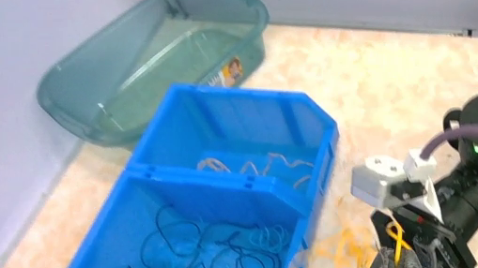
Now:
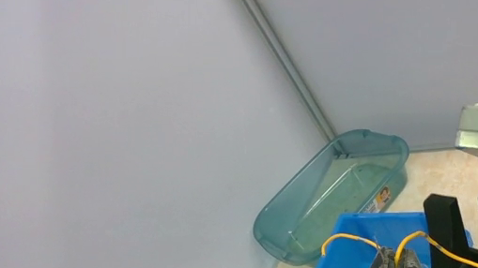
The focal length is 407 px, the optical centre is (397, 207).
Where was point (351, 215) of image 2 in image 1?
[187, 87]
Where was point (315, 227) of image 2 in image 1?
[138, 102]
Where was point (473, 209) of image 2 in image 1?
[341, 98]
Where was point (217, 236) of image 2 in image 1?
out of view
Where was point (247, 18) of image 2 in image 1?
out of view
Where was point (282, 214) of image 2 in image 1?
[87, 78]
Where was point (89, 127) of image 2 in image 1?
out of view
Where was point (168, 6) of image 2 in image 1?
out of view
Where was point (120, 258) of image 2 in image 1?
out of view
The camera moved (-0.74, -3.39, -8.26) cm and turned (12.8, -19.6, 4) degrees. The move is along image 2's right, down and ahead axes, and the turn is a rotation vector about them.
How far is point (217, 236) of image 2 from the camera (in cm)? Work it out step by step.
Match in image 1: out of view, so can't triangulate
Depth by eye ≈ 80.7 cm
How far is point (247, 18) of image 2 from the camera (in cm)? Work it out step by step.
Match in image 1: out of view, so can't triangulate
Depth by eye ≈ 87.9 cm
